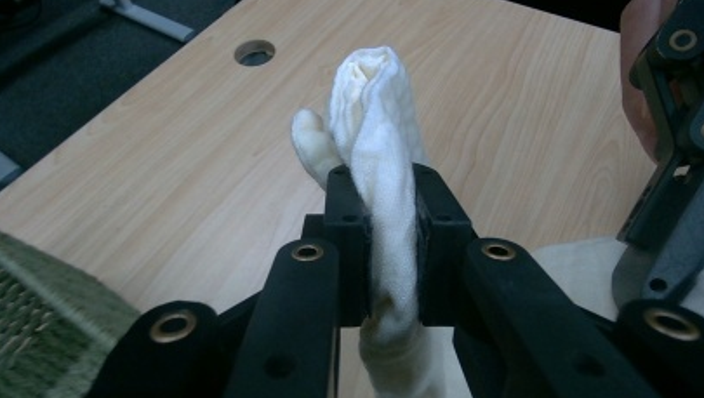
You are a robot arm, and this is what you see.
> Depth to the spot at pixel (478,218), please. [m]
0.329 m
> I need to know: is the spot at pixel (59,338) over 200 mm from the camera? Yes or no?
yes
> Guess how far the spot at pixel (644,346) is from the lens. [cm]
5.5 cm
